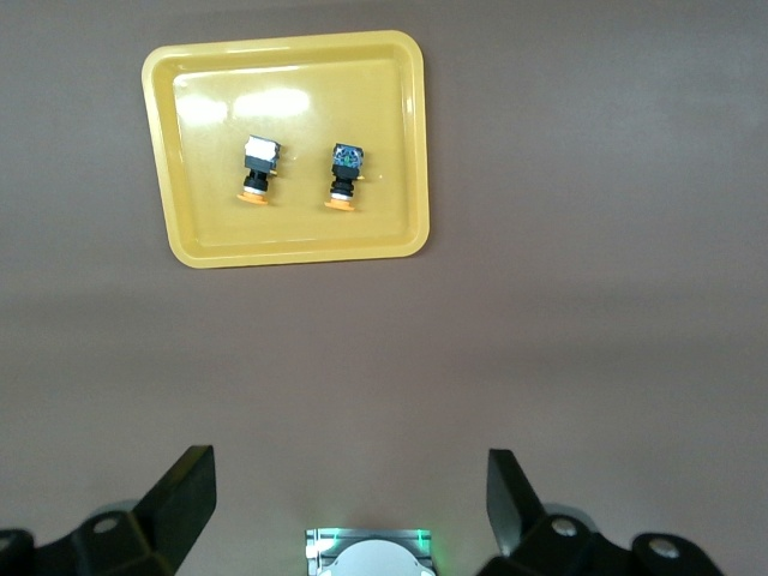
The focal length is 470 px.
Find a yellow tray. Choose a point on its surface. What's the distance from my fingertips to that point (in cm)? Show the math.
Where the fingertips would meet: pixel (356, 458), depth ≈ 16.4 cm
Yellow tray: pixel (305, 93), depth ≈ 57.5 cm
Ahead = object depth - fingertip depth = 57.5 - 16.4 = 41.1 cm
Right of the fingertips ≈ -9.1 cm
Down from the fingertips ≈ -30.4 cm
Total distance = √(ahead² + right² + down²) = √(41.1² + (-9.1)² + (-30.4)²) = 51.9 cm
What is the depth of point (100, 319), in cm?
65.0
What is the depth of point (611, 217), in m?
0.603
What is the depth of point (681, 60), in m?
0.557
